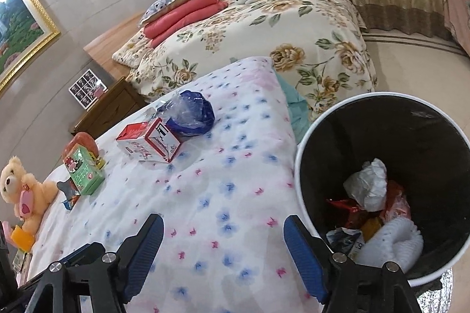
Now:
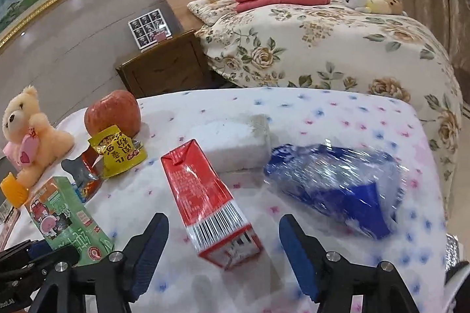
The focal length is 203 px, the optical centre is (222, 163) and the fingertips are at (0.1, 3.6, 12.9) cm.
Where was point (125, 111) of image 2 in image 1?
[87, 143]
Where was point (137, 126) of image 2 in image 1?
[97, 151]
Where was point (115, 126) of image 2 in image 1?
[80, 146]
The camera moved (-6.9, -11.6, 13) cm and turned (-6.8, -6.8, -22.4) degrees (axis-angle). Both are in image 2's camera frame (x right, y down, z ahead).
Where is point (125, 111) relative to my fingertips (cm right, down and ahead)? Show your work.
Match in image 1: (87, 143)
Lens distortion: too large to triangulate
Estimated depth ≈ 25.4 cm
Right of the camera ≈ -13.5 cm
Down from the camera ≈ -7.4 cm
From the fingertips = (right, down, depth) - fingertips = (-13.5, -7.4, 25.4) - (0.1, 3.6, 12.9) = (-13.6, -11.0, 12.5) cm
Is that point where the fingertips would close? no
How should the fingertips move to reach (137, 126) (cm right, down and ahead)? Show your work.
Match in image 1: (97, 151)
Lens distortion: too large to triangulate
Estimated depth ≈ 28.5 cm
Right of the camera ≈ -12.8 cm
Down from the camera ≈ -5.7 cm
From the fingertips = (right, down, depth) - fingertips = (-12.8, -5.7, 28.5) - (0.1, 3.6, 12.9) = (-12.9, -9.3, 15.6) cm
Is that point where the fingertips would close? no
